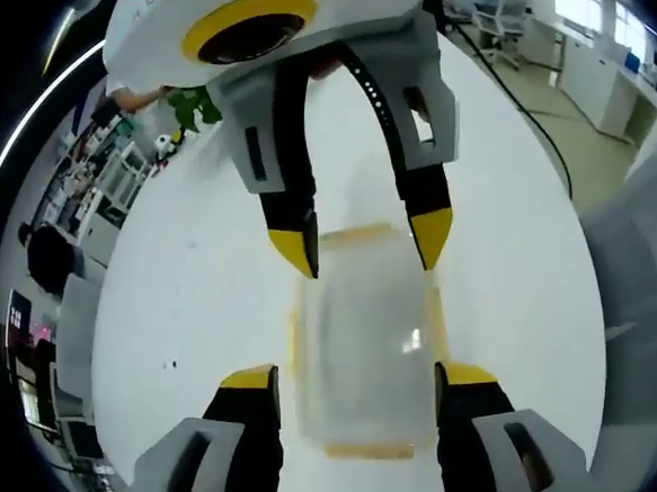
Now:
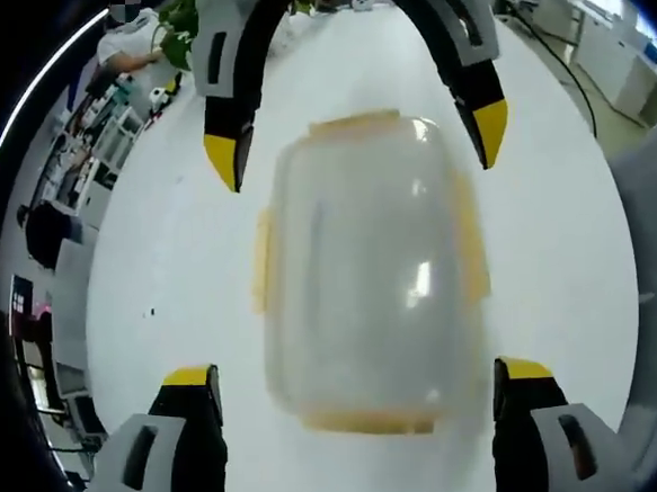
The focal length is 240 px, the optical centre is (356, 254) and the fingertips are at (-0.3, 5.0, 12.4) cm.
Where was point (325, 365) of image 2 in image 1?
[341, 412]
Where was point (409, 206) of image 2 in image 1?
[399, 292]
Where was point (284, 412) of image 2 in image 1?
[310, 446]
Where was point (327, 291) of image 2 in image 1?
[339, 360]
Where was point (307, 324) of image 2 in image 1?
[326, 384]
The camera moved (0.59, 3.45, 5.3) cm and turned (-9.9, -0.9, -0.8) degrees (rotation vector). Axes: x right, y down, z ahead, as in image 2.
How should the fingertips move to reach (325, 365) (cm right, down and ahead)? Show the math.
Match in image 1: (341, 412)
Lens distortion: too large to triangulate
Depth ≈ 17.1 cm
Right of the camera ≈ -2.4 cm
Down from the camera ≈ 8.6 cm
Offset = (right, down, depth) - fingertips = (-2.4, 8.6, 17.1) - (-0.3, 5.0, 12.4) = (-2.1, 3.6, 4.7) cm
Is that point where the fingertips would close? no
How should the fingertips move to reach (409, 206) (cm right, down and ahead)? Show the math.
Match in image 1: (399, 292)
Lens distortion: small
With the camera's turn undone = (399, 292) rotated by (9.9, 0.9, 0.8) degrees = (402, 251)
Shift in y = 251 - 206 = 45 px
Pixels from centre = 251 - 254 = -3 px
Depth = (focal length * move down - pixels from centre * move ahead) / shift = (240 * 3.45 - (-3) * 5.3) / 45 = (828 - (-15.9)) / 45 = 843.9 / 45 = 18.8 cm
Right of the camera ≈ 4.3 cm
Down from the camera ≈ -3.9 cm
Offset = (right, down, depth) - fingertips = (4.3, -3.9, 18.8) - (-0.3, 5.0, 12.4) = (4.6, -8.9, 6.4) cm
Is that point where the fingertips would close? no
